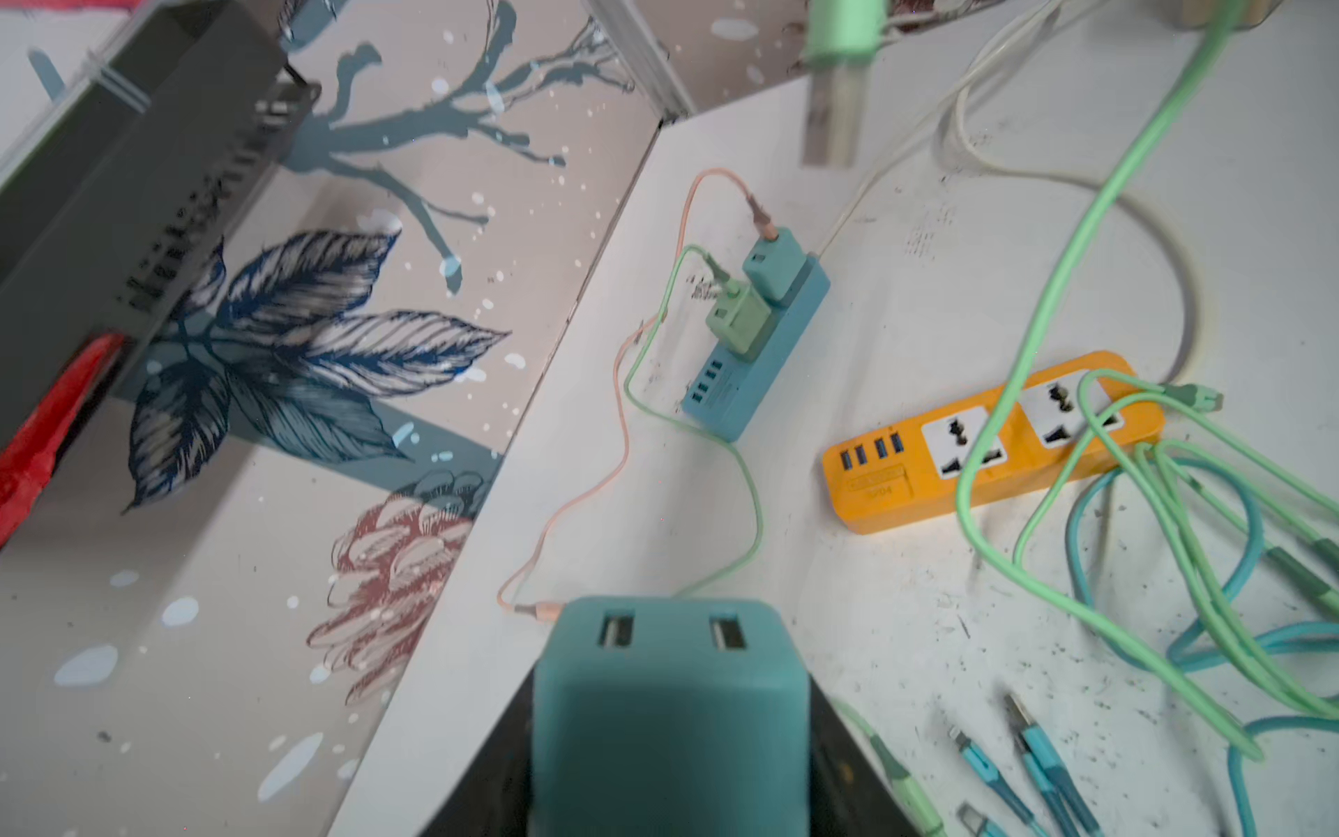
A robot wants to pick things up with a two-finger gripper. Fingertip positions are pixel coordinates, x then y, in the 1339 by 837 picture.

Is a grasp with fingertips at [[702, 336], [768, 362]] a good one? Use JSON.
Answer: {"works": true}

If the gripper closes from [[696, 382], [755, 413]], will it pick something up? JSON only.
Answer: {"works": false, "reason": "off_balance"}

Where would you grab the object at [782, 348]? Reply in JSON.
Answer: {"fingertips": [[704, 301], [801, 214]]}

